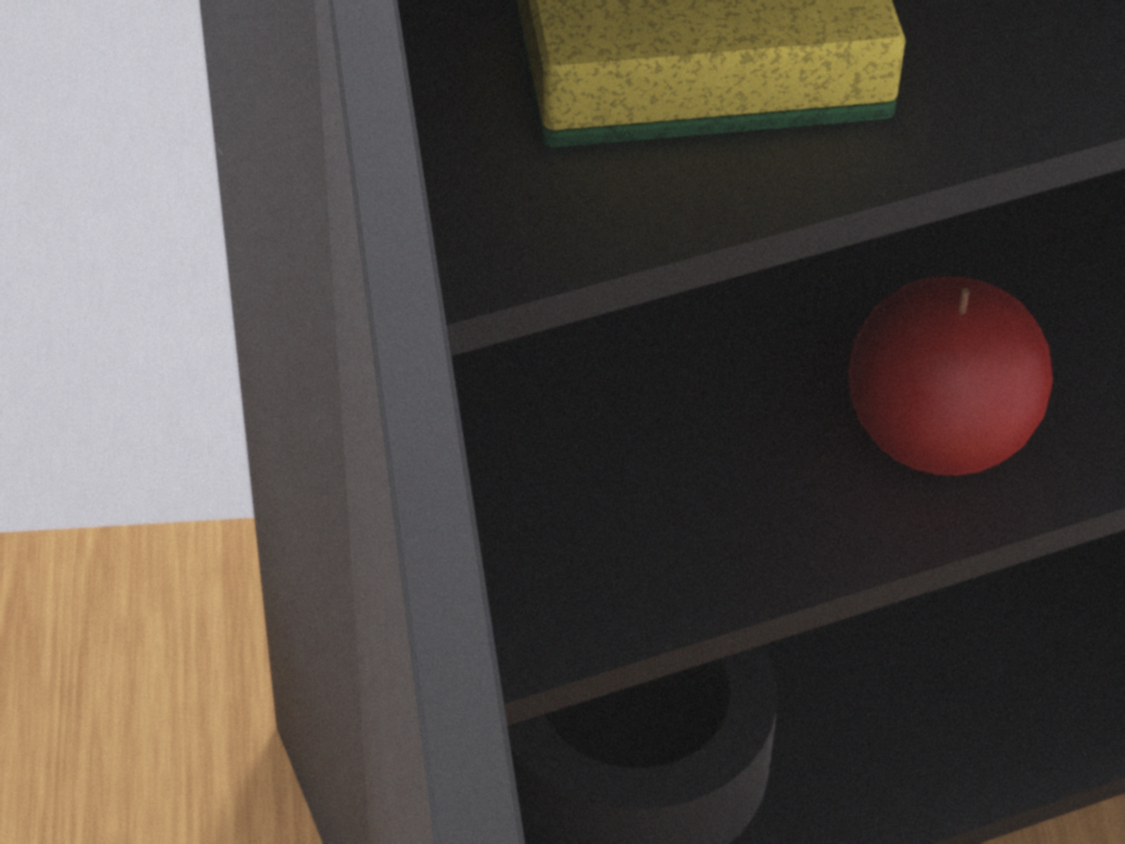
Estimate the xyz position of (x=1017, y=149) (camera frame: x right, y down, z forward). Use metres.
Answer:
(0.135, -0.081, 0.806)

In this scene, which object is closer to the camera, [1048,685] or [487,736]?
[487,736]

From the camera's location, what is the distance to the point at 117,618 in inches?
46.18

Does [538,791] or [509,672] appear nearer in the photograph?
[509,672]

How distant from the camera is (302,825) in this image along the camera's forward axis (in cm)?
110.5

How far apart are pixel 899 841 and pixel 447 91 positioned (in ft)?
1.369

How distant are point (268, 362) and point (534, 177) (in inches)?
5.97

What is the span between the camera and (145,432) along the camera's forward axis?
223.2 centimetres

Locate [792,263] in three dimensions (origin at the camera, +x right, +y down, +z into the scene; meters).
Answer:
(0.088, -0.060, 1.038)

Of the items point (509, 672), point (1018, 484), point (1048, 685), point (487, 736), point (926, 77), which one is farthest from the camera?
point (1048, 685)

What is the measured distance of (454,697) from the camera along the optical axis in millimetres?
440

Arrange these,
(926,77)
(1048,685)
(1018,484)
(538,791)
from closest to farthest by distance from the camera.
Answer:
(926,77) < (1018,484) < (538,791) < (1048,685)

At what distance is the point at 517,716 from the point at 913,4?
0.877 feet

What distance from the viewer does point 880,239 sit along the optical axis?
41.26 inches

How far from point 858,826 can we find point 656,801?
99 mm

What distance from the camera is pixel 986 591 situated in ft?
3.854

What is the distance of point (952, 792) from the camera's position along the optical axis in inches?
43.53

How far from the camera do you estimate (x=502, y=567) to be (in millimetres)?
938

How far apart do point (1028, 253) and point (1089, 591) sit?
197 mm

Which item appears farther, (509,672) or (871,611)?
(871,611)

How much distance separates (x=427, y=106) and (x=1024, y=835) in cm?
45.6

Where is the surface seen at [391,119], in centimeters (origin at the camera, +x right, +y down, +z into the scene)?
(-3.3, -5.9, 53.1)

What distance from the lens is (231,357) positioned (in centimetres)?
228.9
